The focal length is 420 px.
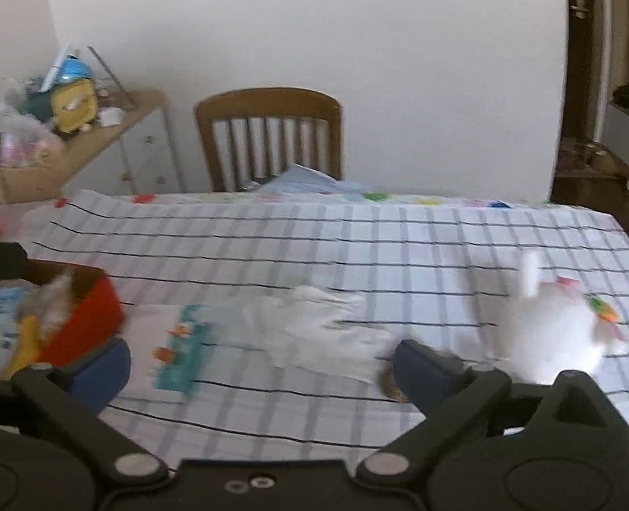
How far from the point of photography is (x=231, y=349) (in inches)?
15.93

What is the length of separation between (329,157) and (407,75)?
1.146ft

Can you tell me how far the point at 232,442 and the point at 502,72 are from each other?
48.30 inches

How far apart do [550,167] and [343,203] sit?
1018 millimetres

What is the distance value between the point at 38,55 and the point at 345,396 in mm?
1336

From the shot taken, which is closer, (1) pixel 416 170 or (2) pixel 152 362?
(2) pixel 152 362

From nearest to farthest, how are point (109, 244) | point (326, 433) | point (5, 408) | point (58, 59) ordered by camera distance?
point (5, 408)
point (326, 433)
point (109, 244)
point (58, 59)

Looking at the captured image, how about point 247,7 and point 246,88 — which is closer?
point 247,7

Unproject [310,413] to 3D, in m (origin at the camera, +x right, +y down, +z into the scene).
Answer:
(-0.001, 0.133, 0.340)

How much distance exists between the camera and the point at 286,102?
1.110 metres

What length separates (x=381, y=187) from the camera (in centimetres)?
135.6

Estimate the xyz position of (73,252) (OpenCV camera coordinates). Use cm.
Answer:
(-36.1, -0.4, 56.4)

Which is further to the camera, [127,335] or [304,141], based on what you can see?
[304,141]

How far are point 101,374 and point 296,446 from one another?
0.247 meters

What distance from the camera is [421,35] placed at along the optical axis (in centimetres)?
106.6

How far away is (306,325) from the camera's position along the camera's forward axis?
38.1cm

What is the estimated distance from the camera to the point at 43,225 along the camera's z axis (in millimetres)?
634

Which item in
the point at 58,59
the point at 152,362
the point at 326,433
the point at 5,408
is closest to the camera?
the point at 5,408

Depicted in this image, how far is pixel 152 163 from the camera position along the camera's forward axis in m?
1.169

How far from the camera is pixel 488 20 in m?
1.014

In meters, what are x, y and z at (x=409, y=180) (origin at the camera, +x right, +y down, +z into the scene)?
(0.309, -0.240, 1.332)

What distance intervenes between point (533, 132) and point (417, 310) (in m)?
1.070

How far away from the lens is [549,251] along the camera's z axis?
494 millimetres
